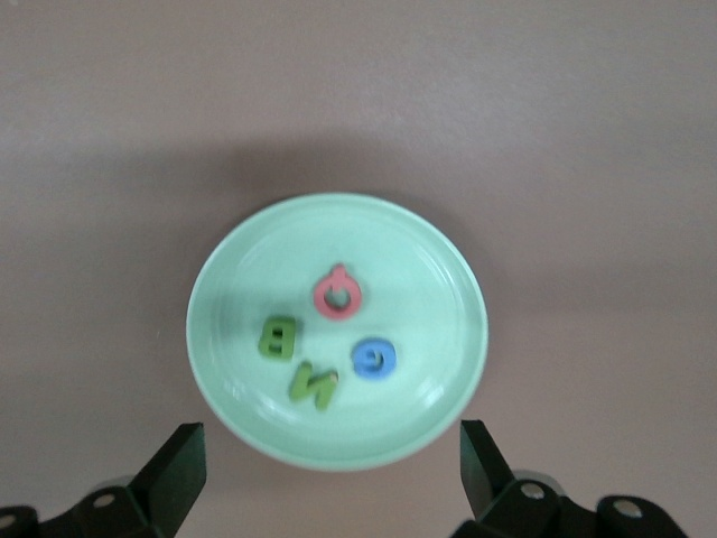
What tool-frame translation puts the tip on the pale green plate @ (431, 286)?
Right 60 mm, up 34 mm, forward 134 mm.

